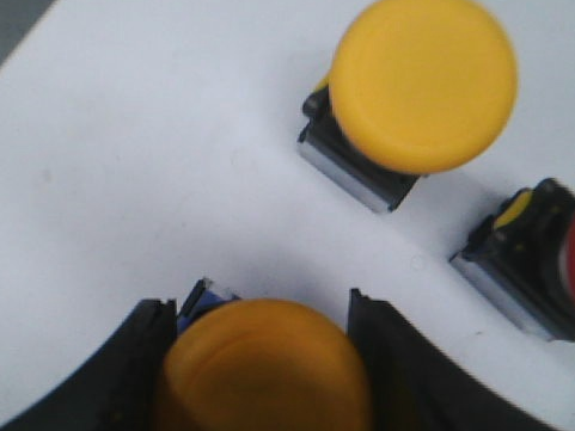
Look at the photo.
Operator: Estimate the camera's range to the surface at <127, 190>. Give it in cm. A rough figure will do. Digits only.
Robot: 19
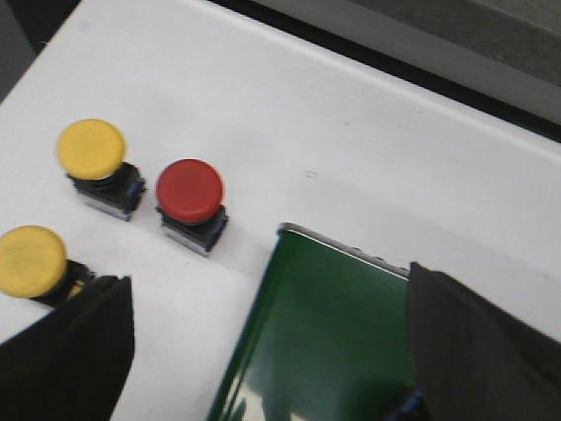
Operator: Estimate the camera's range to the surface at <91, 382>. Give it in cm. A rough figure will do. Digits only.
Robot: 9
